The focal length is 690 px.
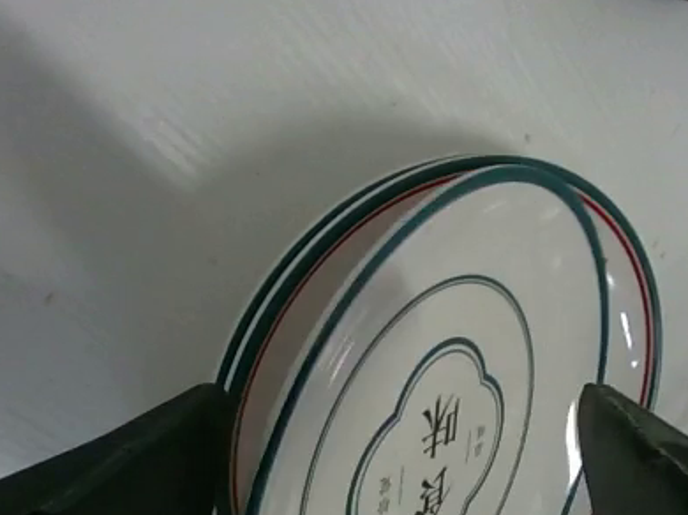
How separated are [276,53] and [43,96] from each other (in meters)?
0.059

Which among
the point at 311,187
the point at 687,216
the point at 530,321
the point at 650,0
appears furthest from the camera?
the point at 687,216

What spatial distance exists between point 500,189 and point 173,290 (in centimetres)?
9.8

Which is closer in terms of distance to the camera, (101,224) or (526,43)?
(101,224)

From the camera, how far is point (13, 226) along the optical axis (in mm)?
176

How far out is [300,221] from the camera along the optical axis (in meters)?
0.207

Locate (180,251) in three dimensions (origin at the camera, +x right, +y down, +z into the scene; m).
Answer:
(-0.044, -0.002, 0.194)

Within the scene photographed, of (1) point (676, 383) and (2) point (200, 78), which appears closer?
(2) point (200, 78)

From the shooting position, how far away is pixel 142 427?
118 millimetres

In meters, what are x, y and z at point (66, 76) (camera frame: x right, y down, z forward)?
(-0.065, -0.043, 0.176)

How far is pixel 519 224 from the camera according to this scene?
8.41 inches

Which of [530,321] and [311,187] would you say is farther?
[530,321]

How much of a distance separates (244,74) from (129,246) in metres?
0.055

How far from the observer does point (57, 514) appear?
85mm

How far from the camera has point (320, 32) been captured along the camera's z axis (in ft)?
0.655

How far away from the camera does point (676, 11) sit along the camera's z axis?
0.257 meters

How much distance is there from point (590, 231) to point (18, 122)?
0.171m

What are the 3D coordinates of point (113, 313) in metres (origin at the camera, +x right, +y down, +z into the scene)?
(-0.060, 0.015, 0.189)

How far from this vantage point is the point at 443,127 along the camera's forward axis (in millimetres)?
222

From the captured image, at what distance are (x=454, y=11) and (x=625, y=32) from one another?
0.075 m

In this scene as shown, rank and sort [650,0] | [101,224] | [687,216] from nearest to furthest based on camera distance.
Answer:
[101,224] < [650,0] < [687,216]

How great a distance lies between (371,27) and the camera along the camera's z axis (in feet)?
0.676

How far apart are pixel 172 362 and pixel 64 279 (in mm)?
36
